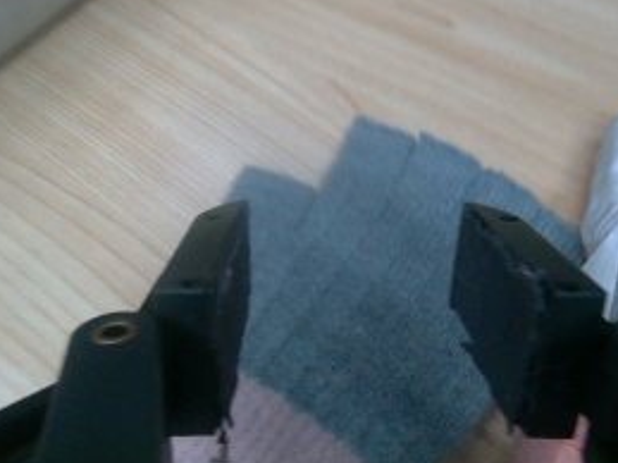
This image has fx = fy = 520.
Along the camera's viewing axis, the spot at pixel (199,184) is 19 cm out.
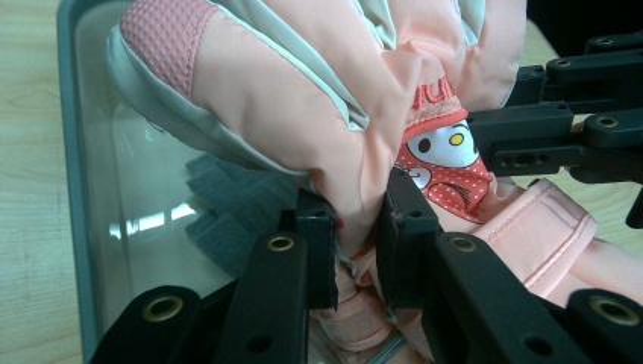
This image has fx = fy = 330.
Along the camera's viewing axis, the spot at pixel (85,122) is 15 cm out.
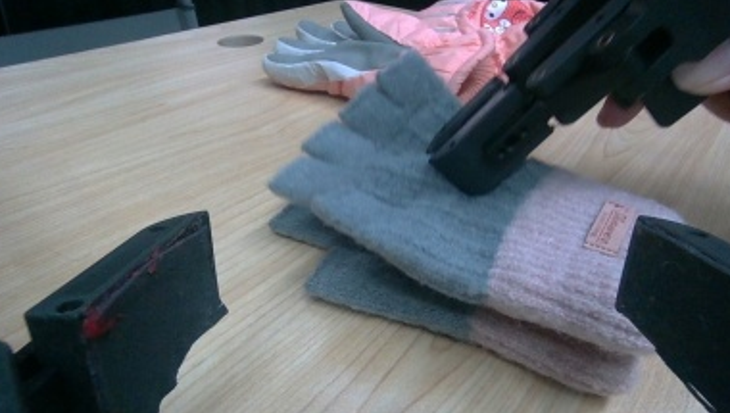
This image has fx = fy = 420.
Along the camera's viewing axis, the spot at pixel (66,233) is 20 cm out.
